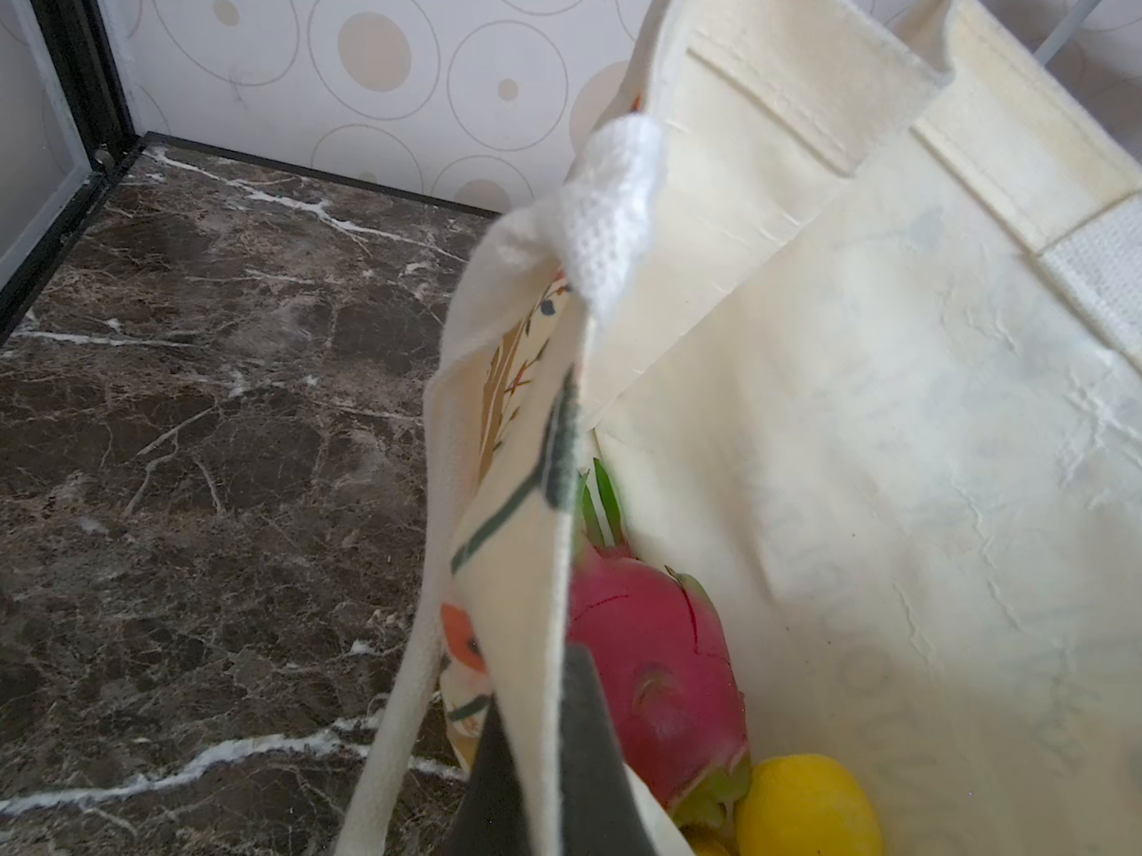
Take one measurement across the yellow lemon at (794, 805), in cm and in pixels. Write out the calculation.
Actual span ≈ 5.7 cm
Edges: (738, 805), (871, 805)
Span in the image = 871 - 738 = 133 px
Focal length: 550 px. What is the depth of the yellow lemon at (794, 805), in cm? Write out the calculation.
Depth = focal length * actual span / span in the image = 550 * 5.7 / 133 = 23.6 cm
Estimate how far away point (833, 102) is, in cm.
13.3
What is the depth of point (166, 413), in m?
0.328
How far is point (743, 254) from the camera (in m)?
0.157
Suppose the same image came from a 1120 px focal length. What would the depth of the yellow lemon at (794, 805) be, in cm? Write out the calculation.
Depth = focal length * actual span / span in the image = 1120 * 5.7 / 133 = 48.0 cm
